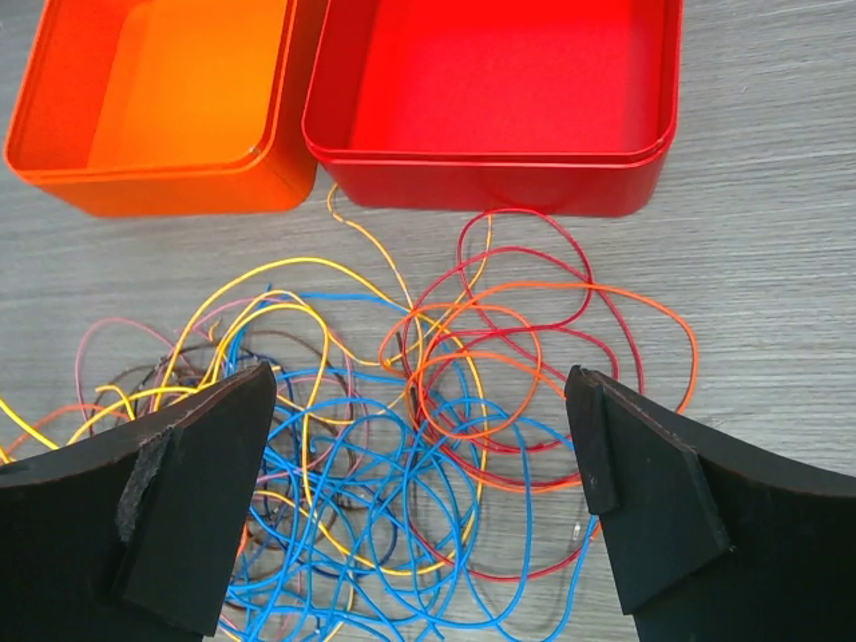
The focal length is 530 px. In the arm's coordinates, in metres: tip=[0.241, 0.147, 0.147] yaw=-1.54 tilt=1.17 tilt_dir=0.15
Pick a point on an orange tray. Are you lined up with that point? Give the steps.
Orange tray: at (162, 106)
Where the gripper would land if it went straight down: (489, 422)
Gap right in the image ≈ -0.228 m
Gap up in the image ≈ 0.226 m
Image right, in the arm's axes = (cos(yaw), sin(yaw)) = (cos(-1.54), sin(-1.54)) = (0.031, -1.000)
Image up, in the arm's axes = (-sin(yaw), cos(yaw)) = (1.000, 0.031)
Move = gap right × image right + gap up × image up = -0.228 × (0.031, -1.000) + 0.226 × (1.000, 0.031) = (0.219, 0.235) m
Goal = tip + move = (0.241, 0.147) + (0.219, 0.235) = (0.460, 0.382) m
Length of the move = √(0.219² + 0.235²) = 0.321 m
Lined up (within 0.02 m)? 0.321 ≥ 0.02, so no
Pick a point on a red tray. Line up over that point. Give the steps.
Red tray: at (447, 103)
Where the gripper would land if it went straight down: (489, 422)
Gap right in the image ≈ -0.020 m
Gap up in the image ≈ 0.192 m
Image right, in the arm's axes = (cos(yaw), sin(yaw)) = (cos(-1.54), sin(-1.54)) = (0.031, -1.000)
Image up, in the arm's axes = (-sin(yaw), cos(yaw)) = (1.000, 0.031)
Move = gap right × image right + gap up × image up = -0.020 × (0.031, -1.000) + 0.192 × (1.000, 0.031) = (0.191, 0.026) m
Goal = tip + move = (0.241, 0.147) + (0.191, 0.026) = (0.432, 0.173) m
Length of the move = √(0.191² + 0.026²) = 0.193 m
Already lined up (within 0.02 m)? 0.193 ≥ 0.02, so no
